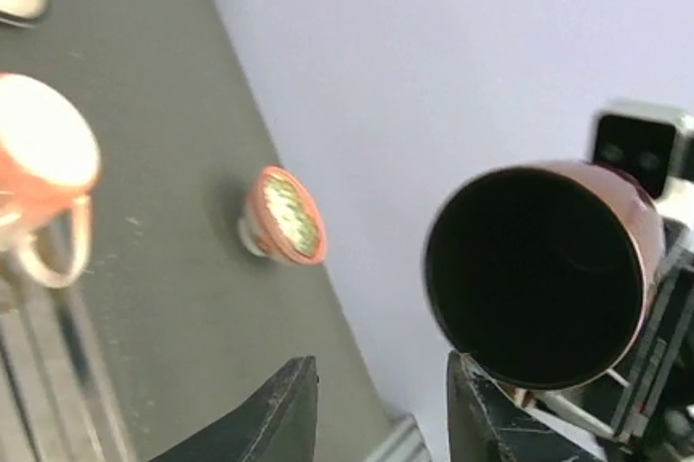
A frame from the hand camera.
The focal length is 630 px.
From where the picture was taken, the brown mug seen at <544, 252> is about 9 inches away.
